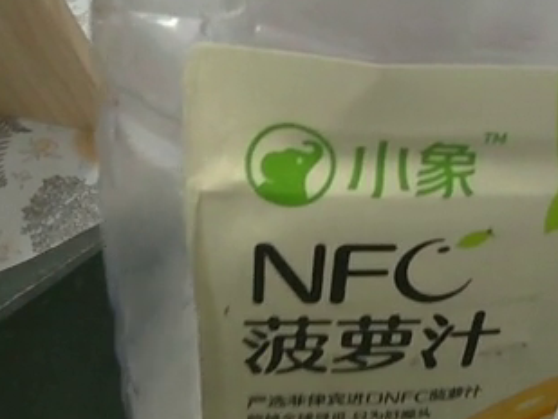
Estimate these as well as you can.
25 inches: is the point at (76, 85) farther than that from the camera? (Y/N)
N

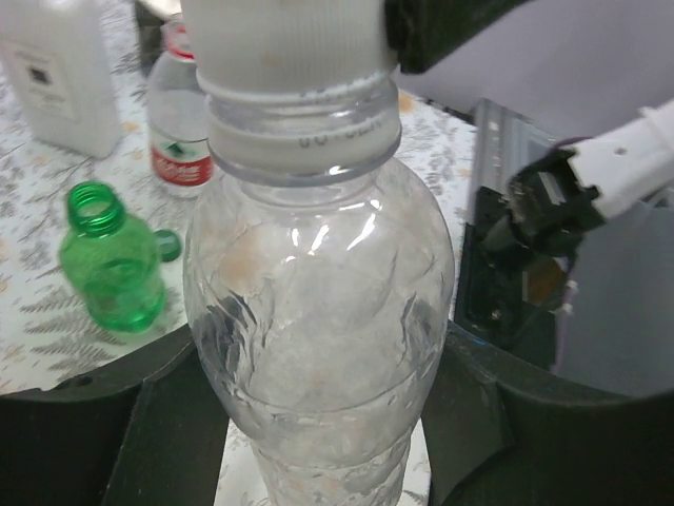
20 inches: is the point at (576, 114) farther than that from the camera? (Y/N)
Y

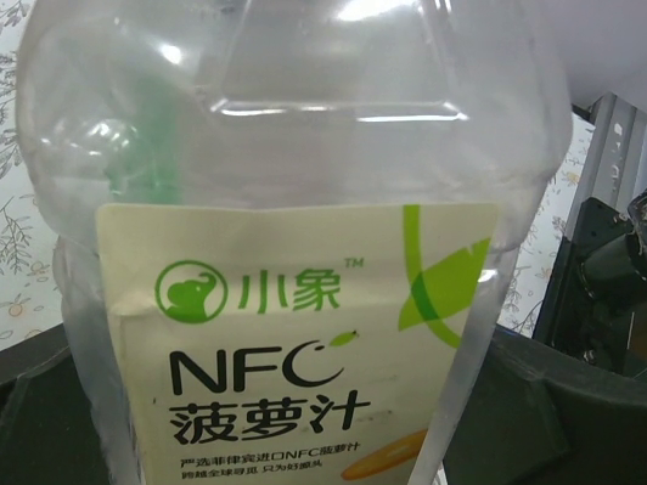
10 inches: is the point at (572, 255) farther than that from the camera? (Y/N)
Y

